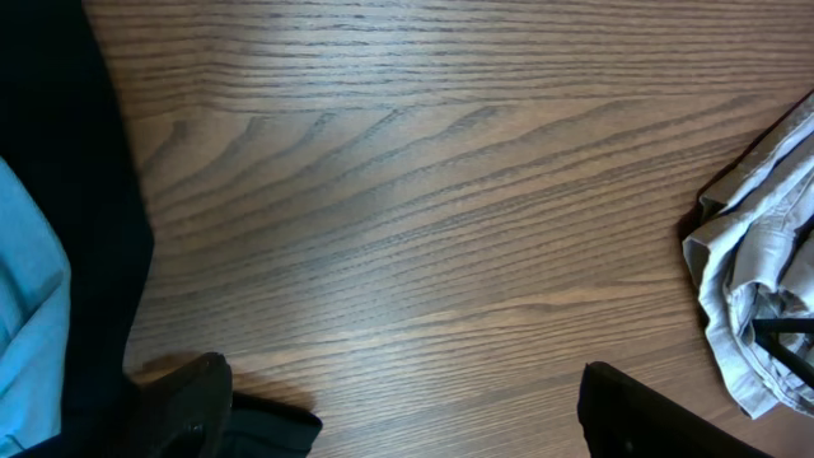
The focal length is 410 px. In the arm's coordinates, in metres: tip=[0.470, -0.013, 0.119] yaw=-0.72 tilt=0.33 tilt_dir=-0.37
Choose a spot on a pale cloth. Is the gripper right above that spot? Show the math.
Pale cloth: at (751, 246)
Spot straight below the gripper: (331, 215)
Error right in the image: about 0.283 m
Error up in the image: about -0.040 m
Image right, in the arm's axes = (cos(yaw), sin(yaw)) = (cos(-0.72), sin(-0.72)) = (0.752, -0.659)
Image up, in the arm's axes = (-sin(yaw), cos(yaw)) = (0.659, 0.752)
Move = error right * image right + error up * image up = 0.283 * (0.752, -0.659) + (-0.040) * (0.659, 0.752) = (0.186, -0.217) m
Target = tip + move = (0.470, -0.013) + (0.186, -0.217) = (0.656, -0.230) m
Distance to move = sqrt(0.186^2 + (-0.217)^2) = 0.286 m
Lined up (within 0.02 m)? 0.286 >= 0.02, so no
